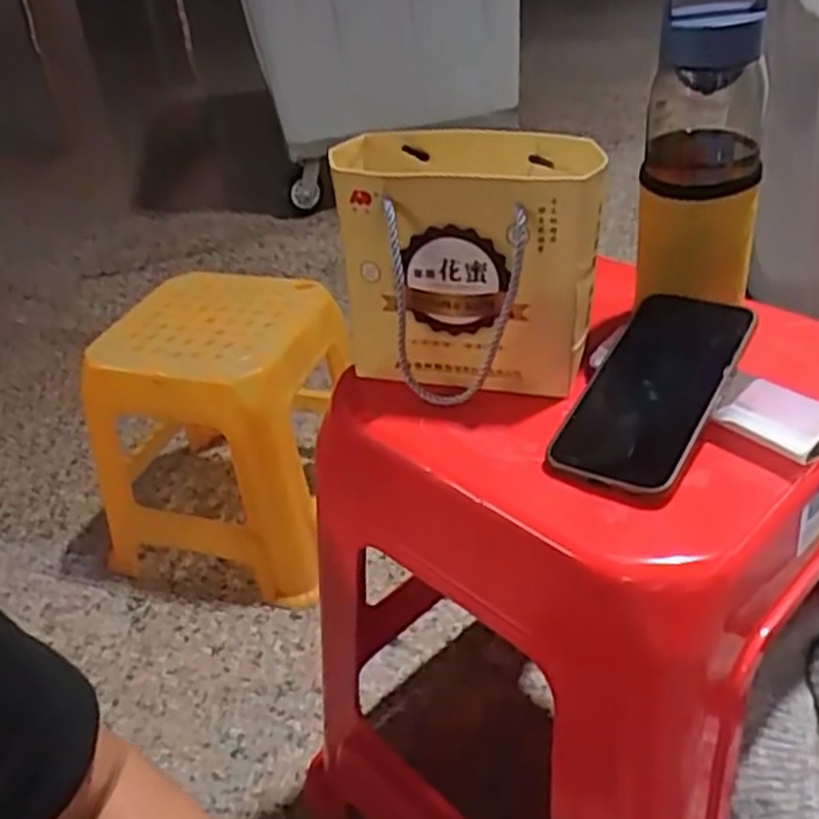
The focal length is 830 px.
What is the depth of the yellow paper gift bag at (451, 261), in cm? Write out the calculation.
Endpoints: (335, 202), (604, 202)
Real span ≈ 18.0 cm
Span in the image = 604 − 335 = 269 px
Distance = focal length × real span ÷ span in the image = 830 × 18.0 ÷ 269 = 55.5 cm
